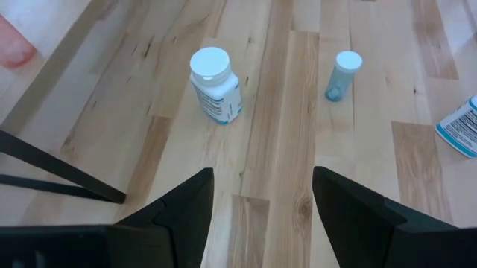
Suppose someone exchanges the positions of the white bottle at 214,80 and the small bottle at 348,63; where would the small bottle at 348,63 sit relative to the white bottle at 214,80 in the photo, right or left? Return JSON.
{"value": "left"}
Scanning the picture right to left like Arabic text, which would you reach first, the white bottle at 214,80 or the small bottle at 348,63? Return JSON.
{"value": "the small bottle"}
